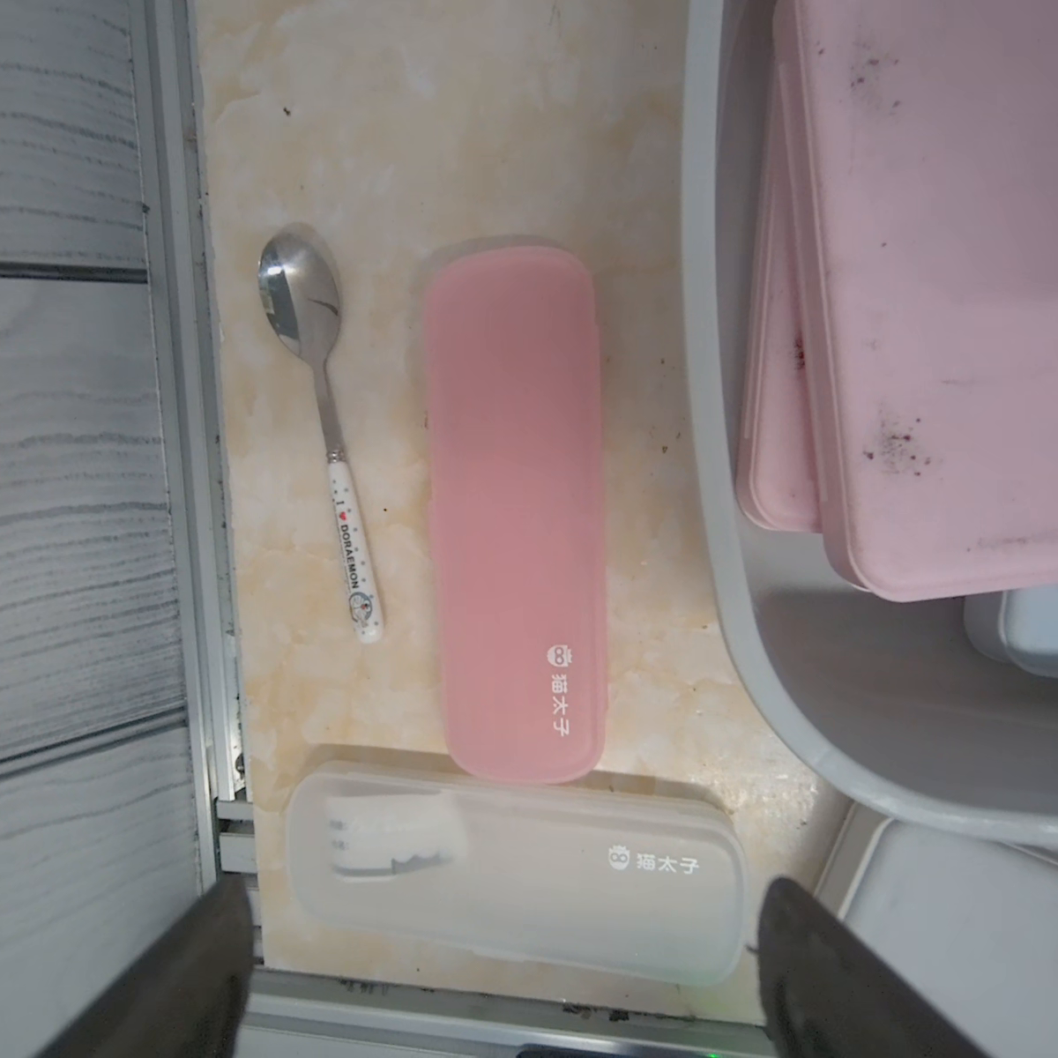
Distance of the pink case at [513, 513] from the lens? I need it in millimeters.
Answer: about 253 mm
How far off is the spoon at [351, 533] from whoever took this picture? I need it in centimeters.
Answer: about 27.8 cm
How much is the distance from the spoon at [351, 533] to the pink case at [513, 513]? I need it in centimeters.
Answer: about 7.9 cm
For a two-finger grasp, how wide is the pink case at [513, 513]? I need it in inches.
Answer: about 3.0 in
